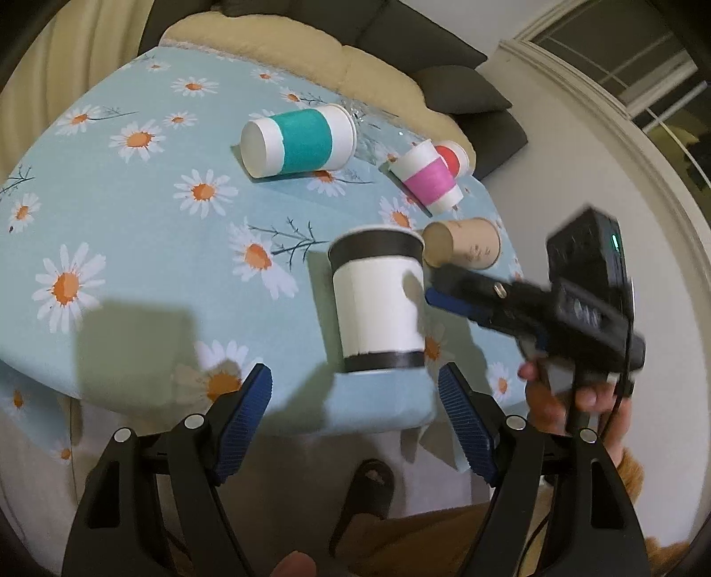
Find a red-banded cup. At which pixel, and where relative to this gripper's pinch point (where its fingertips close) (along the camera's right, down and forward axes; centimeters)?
(451,158), offset (14.8, -25.3, 24.3)

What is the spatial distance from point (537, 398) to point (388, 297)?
14.4 cm

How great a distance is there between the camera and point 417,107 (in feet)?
2.410

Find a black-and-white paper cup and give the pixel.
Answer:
(378, 302)

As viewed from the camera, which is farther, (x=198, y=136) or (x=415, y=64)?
(x=415, y=64)

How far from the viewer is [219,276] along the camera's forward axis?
17.3 cm

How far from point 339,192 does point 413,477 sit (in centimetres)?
74.4

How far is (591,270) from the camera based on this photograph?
0.141 meters

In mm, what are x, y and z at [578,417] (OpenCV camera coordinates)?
(162, 88, 137)

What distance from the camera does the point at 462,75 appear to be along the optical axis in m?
0.780

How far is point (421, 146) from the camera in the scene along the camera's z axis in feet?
1.000

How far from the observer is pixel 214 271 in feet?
0.563

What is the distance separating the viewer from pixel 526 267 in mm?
773

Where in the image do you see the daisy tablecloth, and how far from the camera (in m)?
(133, 231), 0.144 m

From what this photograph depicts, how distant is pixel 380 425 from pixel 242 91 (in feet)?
1.394

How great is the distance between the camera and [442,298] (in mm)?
160

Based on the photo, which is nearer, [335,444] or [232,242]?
[232,242]

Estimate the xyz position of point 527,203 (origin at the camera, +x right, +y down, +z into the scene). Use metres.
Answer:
(0.592, -0.328, 0.784)

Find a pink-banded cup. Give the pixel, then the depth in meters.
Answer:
(429, 180), 0.321 meters

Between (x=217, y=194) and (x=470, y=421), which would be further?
(x=217, y=194)

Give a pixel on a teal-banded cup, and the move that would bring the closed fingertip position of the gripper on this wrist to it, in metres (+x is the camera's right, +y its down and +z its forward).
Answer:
(298, 142), offset (-0.049, -0.165, 0.071)

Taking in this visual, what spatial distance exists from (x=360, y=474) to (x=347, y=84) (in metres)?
1.027
